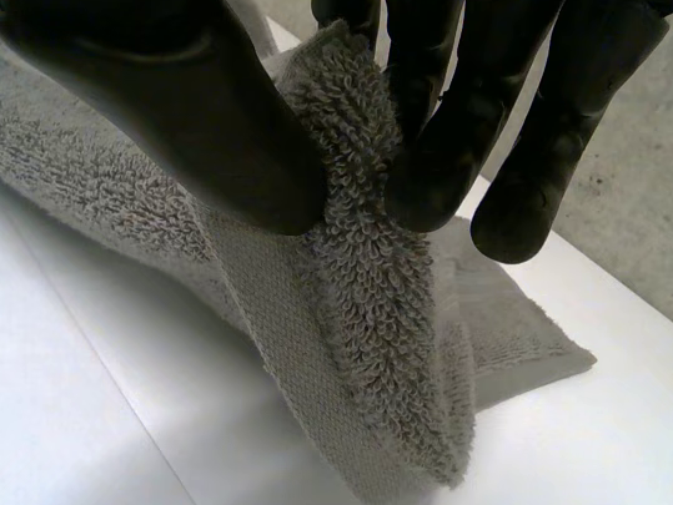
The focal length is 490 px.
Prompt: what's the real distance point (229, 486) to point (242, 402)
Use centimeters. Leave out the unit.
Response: 3.7

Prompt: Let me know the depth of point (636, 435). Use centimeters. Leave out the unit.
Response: 33.7

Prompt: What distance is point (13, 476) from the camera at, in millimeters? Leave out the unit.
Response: 159

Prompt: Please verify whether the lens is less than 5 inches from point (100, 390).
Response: Nope

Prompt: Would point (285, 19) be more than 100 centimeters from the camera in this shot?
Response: Nope

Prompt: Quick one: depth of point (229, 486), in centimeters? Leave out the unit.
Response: 18.3

